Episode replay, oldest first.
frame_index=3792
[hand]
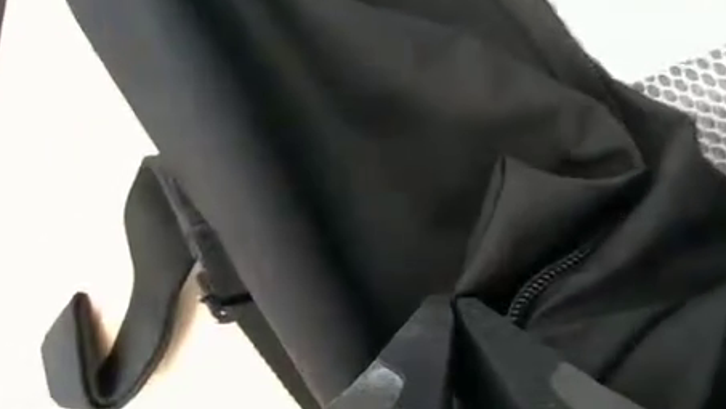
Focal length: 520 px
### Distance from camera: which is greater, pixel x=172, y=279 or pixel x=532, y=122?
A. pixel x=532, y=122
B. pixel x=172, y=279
B

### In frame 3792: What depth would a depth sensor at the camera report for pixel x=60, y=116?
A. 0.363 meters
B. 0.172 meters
A

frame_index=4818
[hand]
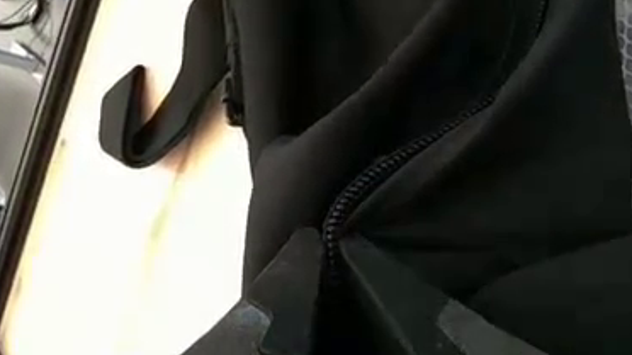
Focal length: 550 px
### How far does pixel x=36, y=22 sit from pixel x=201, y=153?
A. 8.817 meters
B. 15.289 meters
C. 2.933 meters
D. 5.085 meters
C

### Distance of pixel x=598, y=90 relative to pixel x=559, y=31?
0.019 meters.

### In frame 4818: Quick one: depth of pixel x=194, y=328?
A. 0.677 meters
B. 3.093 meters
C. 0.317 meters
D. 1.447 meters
C

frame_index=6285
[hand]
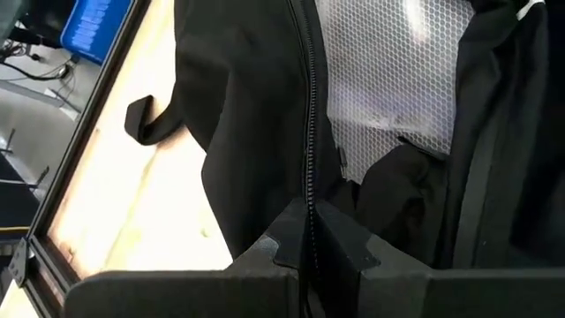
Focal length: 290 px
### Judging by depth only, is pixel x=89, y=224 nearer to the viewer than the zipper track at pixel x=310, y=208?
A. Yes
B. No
B

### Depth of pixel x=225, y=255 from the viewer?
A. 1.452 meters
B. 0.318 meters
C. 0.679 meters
B

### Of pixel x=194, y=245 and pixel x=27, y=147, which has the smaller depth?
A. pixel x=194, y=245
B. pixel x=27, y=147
A

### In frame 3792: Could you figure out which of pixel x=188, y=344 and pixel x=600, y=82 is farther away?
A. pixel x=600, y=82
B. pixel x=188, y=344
B

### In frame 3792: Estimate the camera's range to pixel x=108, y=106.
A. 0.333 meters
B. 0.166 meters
A

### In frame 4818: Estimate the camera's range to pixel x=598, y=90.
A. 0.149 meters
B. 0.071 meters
A

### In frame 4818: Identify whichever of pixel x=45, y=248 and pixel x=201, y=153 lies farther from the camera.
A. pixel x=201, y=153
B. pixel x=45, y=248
B

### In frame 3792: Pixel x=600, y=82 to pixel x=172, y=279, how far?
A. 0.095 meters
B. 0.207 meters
B

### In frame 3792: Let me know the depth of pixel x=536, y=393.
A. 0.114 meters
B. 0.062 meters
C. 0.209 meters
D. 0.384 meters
B

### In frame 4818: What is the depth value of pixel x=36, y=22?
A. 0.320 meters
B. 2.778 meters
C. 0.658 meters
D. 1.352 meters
B

